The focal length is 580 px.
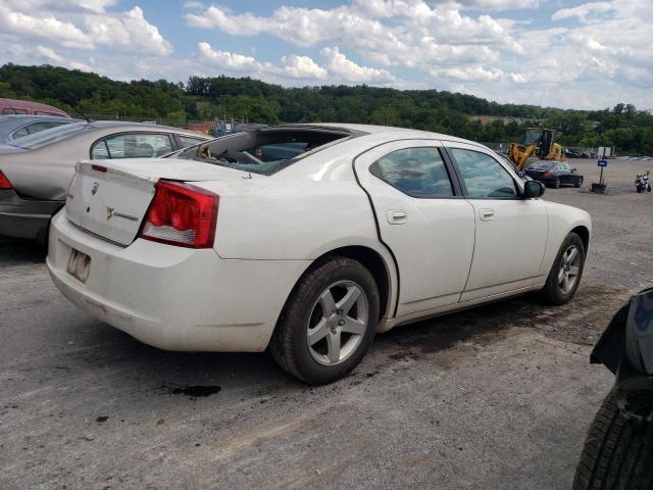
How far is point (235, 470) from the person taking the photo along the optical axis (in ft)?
8.11

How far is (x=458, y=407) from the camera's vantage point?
3.18m

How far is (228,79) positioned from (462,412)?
3145 inches

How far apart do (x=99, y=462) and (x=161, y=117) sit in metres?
48.3

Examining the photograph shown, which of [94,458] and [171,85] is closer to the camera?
[94,458]

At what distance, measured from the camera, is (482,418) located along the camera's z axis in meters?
3.08

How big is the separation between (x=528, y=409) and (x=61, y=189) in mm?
4681

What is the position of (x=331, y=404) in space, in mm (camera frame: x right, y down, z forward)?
(25, 862, 3111)

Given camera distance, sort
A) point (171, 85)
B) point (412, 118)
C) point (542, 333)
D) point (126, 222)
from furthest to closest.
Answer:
point (171, 85) → point (412, 118) → point (542, 333) → point (126, 222)

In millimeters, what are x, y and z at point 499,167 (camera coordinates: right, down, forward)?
(1375, -613, 4586)

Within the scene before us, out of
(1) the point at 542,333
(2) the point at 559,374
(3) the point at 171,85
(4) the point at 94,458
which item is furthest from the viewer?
(3) the point at 171,85

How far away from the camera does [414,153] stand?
3.91m

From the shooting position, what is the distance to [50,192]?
562 cm

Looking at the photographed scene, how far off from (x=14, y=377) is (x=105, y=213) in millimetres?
1065

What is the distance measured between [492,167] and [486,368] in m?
1.62

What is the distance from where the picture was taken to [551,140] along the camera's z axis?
3706 centimetres

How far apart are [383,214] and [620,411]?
188 cm

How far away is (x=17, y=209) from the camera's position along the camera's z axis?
547cm

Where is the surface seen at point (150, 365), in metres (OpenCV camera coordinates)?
(-1.06, 0.73, 3.47)

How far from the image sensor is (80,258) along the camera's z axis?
10.5 ft

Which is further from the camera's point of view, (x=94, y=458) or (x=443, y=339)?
(x=443, y=339)

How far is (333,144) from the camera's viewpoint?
3.61 meters
